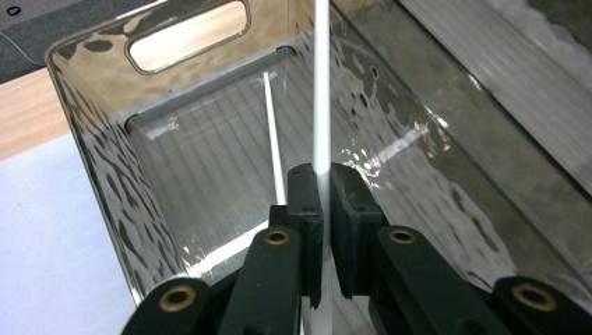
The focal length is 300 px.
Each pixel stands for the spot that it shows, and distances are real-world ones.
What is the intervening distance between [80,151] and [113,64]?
8.0cm

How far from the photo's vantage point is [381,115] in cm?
18.6

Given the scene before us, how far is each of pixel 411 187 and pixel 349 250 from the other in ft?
0.45

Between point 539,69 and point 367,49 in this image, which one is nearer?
point 367,49

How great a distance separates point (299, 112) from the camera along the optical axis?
0.23 m

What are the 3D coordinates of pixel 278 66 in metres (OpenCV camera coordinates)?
(-0.014, -0.083, 0.248)

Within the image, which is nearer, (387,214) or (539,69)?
(387,214)

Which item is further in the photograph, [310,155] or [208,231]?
[310,155]

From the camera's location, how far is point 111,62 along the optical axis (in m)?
0.19

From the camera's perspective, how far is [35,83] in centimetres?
25.9

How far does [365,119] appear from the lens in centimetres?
20.8

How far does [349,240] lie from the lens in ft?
0.25

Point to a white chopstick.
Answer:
(320,84)

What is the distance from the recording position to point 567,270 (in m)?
0.12

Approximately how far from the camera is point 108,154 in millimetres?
165

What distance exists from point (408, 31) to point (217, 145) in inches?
5.74

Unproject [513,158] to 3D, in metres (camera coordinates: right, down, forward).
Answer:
(0.110, -0.005, 0.153)

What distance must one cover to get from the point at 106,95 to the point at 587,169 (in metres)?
0.34
